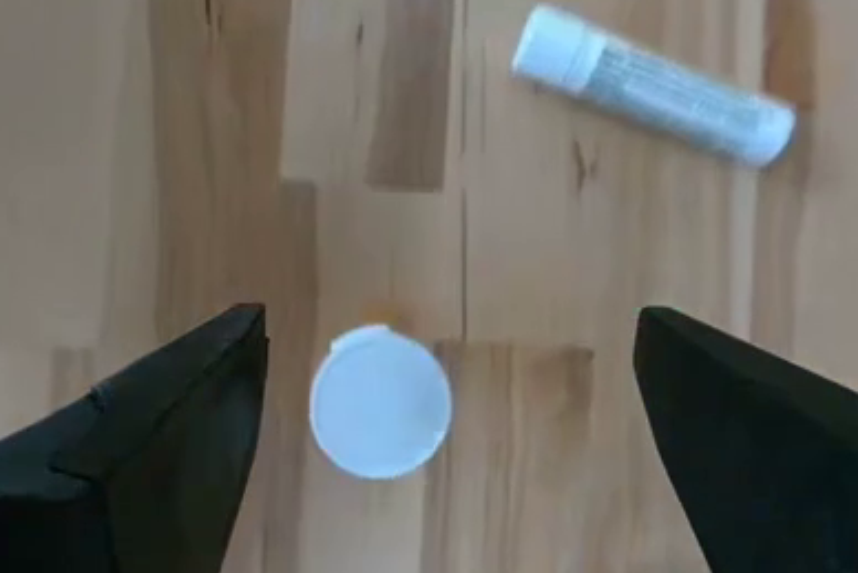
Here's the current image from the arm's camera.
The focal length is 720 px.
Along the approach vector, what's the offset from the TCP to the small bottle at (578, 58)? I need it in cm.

Approximately 8.8 centimeters.

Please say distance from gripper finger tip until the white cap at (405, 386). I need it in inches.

Approximately 1.1 inches.

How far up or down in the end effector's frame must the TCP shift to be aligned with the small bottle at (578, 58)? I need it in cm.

Up 3.1 centimeters.

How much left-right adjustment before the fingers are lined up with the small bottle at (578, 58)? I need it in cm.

Right 3.4 centimeters.

